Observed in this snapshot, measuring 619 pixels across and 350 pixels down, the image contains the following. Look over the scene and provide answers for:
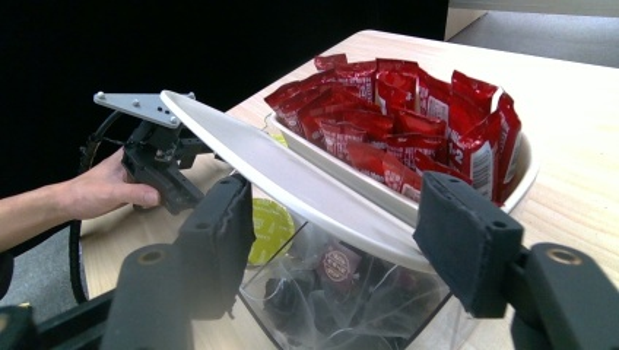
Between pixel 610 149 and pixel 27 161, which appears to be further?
pixel 27 161

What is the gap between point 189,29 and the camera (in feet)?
2.624

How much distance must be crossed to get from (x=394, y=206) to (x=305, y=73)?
48.3 centimetres

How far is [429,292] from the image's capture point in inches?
5.63

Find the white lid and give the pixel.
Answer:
[292,187]

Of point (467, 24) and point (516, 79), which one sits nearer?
point (516, 79)

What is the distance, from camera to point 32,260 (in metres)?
1.525

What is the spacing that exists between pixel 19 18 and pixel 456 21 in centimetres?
197.6

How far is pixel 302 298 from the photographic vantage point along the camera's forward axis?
170 mm

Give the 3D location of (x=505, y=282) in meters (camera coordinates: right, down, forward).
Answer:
(0.045, 0.025, 0.072)

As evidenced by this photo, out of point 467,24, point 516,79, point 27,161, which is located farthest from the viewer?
point 467,24

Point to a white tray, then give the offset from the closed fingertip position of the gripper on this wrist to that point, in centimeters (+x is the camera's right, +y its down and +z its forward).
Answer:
[527, 175], offset (8.4, -0.6, 2.1)

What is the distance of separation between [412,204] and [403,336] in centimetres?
5.8

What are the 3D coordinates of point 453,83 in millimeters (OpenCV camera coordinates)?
(74, -47, 163)

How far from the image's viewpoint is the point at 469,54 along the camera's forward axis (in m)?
0.473

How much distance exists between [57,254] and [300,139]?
1830mm

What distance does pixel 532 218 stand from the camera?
263 mm

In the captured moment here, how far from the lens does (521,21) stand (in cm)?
173.2

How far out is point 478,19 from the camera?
1.884 metres
